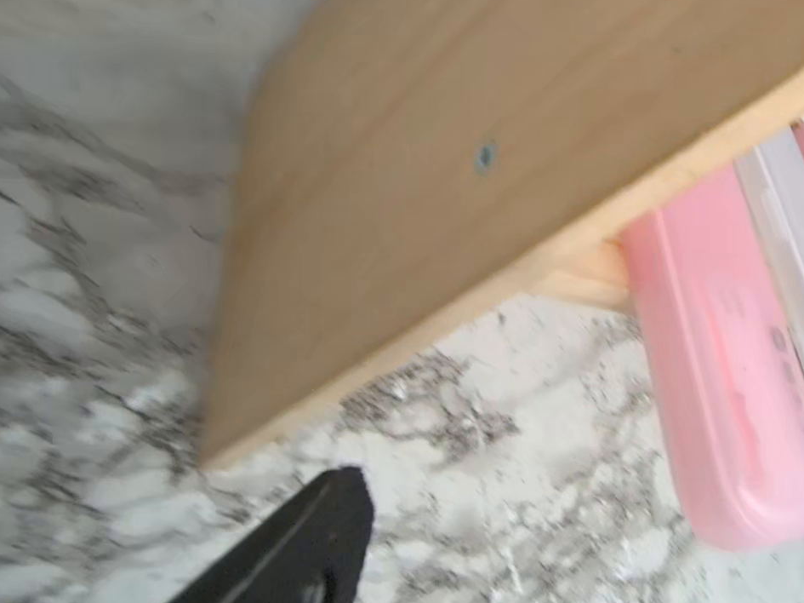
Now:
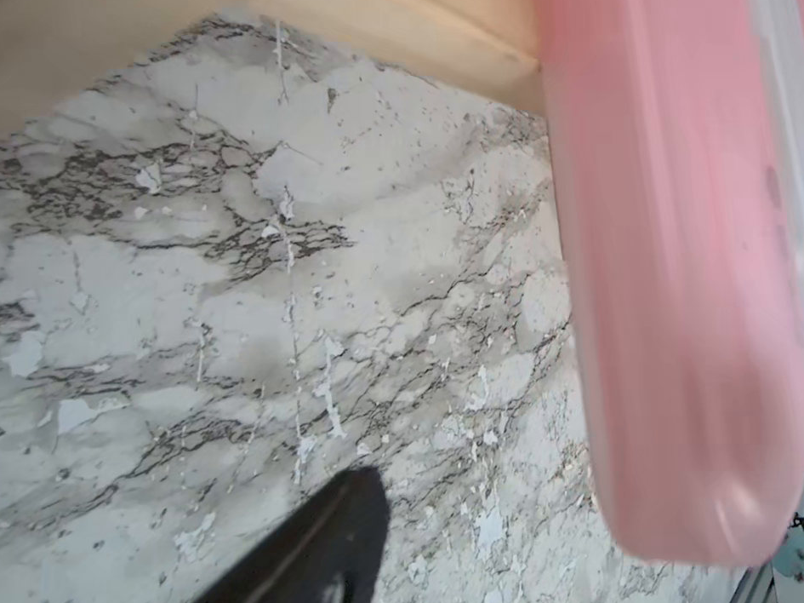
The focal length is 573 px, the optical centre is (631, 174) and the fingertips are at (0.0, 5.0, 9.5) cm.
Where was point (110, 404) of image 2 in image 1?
[381, 551]
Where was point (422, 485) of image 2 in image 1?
out of view
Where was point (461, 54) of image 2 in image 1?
[591, 292]
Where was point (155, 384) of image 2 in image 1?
[405, 538]
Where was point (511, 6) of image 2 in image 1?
[616, 266]
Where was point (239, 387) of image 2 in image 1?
[453, 545]
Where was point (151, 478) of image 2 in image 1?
out of view
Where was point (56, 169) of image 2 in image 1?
[356, 388]
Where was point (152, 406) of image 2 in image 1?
[404, 555]
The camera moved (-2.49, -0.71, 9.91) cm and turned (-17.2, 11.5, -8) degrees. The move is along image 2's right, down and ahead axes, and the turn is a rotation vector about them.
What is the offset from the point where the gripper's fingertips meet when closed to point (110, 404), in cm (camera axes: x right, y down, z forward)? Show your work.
In image 1: (381, 551)
Lens distortion: small
Corrected for the turn = (381, 551) rotated by (17.2, -11.5, 8) degrees = (235, 325)
Parallax in x = 235 - 110 = 125 px
Pixels from centre = 235 - 631 = -396 px
Depth = (focal length · move right - pixels from centre · move ahead) / parallax = (573 · (-2.49) - (-396) · 9.91) / 125 = (-1426.77 - (-3924.36)) / 125 = 2497.59 / 125 = 20.0 cm
Right of the camera ≈ -18.3 cm
Down from the camera ≈ 7.5 cm
From the fingertips = (right, down, depth) - fingertips = (-18.3, 7.5, 20.0) - (0.0, 5.0, 9.5) = (-18.3, 2.5, 10.5) cm
Would closing now pinch that exact spot? no
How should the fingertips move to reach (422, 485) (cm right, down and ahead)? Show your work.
In image 1: out of view, so can't triangulate
Depth ≈ 30.7 cm
Right of the camera ≈ -11.2 cm
Down from the camera ≈ 15.6 cm
From the fingertips = (right, down, depth) - fingertips = (-11.2, 15.6, 30.7) - (0.0, 5.0, 9.5) = (-11.2, 10.6, 21.2) cm
Would closing now pinch that exact spot? no
